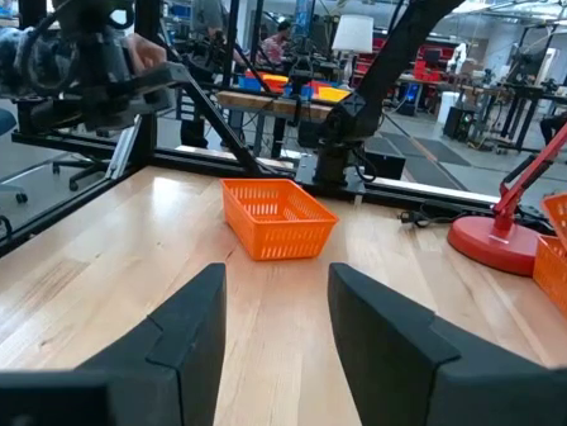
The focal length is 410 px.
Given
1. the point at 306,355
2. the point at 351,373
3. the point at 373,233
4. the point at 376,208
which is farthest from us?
the point at 376,208

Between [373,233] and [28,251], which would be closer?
[28,251]

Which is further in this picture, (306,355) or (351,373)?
(306,355)

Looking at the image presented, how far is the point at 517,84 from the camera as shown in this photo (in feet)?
13.277

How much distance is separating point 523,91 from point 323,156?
13.216 feet

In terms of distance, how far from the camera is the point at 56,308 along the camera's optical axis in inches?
13.60

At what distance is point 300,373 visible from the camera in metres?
0.328

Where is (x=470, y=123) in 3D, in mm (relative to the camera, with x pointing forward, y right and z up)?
(4324, 1876, 904)

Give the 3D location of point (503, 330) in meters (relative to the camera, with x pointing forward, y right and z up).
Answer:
(0.438, 0.223, -0.120)

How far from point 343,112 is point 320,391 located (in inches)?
19.83

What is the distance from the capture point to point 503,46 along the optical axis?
4124 mm

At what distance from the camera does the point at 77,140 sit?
2.594ft

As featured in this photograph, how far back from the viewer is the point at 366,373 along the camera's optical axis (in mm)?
83

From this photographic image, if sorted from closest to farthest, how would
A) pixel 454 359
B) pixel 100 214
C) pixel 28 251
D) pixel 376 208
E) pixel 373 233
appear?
pixel 454 359 → pixel 28 251 → pixel 100 214 → pixel 373 233 → pixel 376 208

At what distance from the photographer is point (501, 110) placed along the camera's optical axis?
4.291 metres

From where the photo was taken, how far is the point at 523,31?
3.986 metres

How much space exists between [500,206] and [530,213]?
0.483 ft

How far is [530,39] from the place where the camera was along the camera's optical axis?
404.3cm

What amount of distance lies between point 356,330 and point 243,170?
70.3 cm

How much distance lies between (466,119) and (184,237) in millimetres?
4399

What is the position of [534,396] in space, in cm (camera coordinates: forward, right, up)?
(4.3, 2.5, -1.9)

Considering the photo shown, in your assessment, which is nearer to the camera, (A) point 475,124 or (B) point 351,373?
(B) point 351,373

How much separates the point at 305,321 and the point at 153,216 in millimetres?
283
